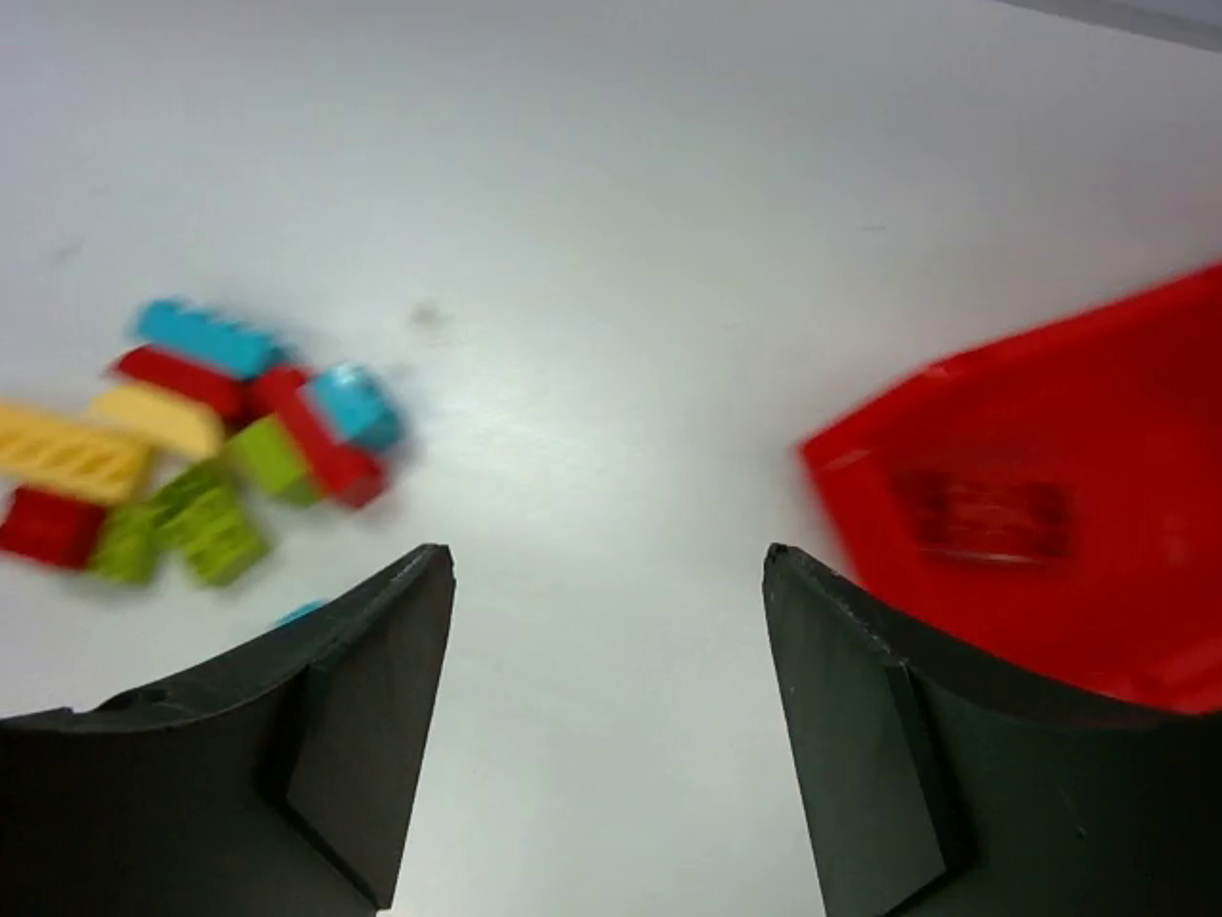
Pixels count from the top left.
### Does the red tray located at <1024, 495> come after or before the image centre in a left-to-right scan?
after

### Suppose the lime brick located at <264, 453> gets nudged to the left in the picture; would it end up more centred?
no

